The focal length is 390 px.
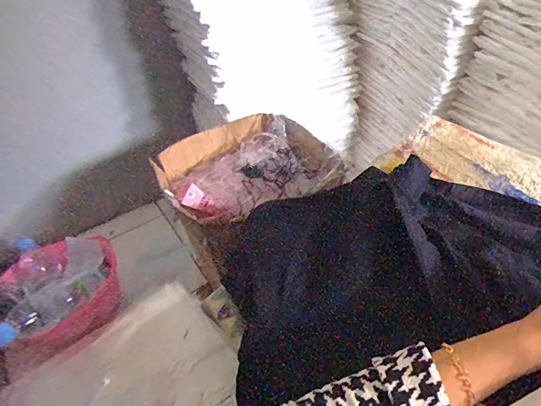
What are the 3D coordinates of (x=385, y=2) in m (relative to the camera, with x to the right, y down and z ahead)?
(0.250, -0.434, 0.830)

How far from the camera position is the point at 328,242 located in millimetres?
465

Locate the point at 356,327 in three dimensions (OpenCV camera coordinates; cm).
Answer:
(9.5, 13.6, 42.0)

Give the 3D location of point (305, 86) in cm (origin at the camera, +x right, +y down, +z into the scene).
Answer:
(8.5, -27.0, 91.7)

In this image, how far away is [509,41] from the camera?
0.67 m

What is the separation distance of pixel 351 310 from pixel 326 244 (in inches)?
3.22

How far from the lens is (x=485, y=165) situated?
0.49 meters

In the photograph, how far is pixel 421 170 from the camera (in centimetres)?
46.5

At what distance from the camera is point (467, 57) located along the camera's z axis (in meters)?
0.73

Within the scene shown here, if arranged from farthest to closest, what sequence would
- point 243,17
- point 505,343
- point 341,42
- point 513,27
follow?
point 341,42 → point 243,17 → point 513,27 → point 505,343

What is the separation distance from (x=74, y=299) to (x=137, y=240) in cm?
32.7

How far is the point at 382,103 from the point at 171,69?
492 mm

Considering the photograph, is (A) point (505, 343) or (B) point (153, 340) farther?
(B) point (153, 340)

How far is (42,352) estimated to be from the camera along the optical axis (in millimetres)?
725

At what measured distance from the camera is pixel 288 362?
0.42 m

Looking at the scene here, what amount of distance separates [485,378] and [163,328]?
0.60 meters

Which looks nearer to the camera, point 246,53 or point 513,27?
point 513,27

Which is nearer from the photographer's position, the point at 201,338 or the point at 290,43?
the point at 201,338

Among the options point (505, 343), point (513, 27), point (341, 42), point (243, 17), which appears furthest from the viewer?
point (341, 42)

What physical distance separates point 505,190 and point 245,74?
567mm

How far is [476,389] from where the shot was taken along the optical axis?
283mm

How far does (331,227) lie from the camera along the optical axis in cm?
47.3

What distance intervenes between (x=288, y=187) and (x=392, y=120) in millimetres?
401
